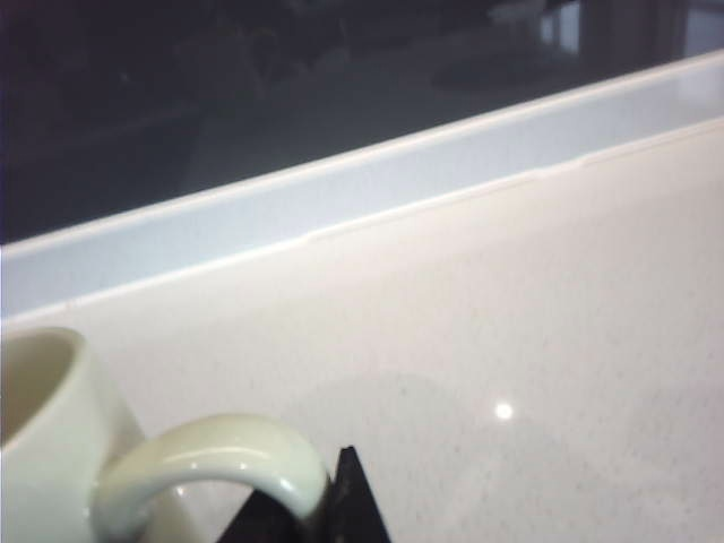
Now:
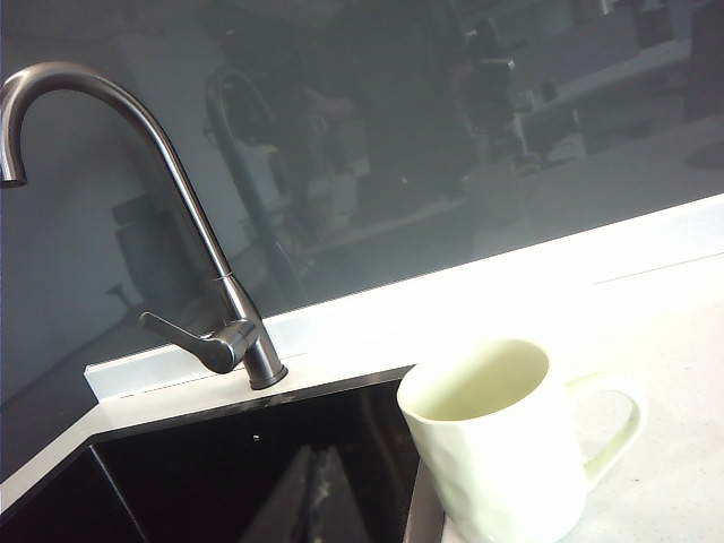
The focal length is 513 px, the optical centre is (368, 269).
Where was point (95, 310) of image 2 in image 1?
out of view
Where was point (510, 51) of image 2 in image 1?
out of view
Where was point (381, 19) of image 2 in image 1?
out of view
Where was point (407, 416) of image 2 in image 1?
out of view
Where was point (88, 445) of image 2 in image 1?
out of view
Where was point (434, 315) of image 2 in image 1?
[95, 297]
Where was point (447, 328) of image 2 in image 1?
[110, 319]
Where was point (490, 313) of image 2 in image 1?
[178, 293]
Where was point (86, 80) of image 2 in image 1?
out of view
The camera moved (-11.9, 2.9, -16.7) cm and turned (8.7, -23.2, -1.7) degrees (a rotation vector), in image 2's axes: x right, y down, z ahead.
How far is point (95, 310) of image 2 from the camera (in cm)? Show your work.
Match in image 1: out of view, so can't triangulate
Estimated depth ≈ 74.9 cm
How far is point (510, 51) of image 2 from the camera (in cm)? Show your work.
Match in image 1: out of view, so can't triangulate
Estimated depth ≈ 52.7 cm
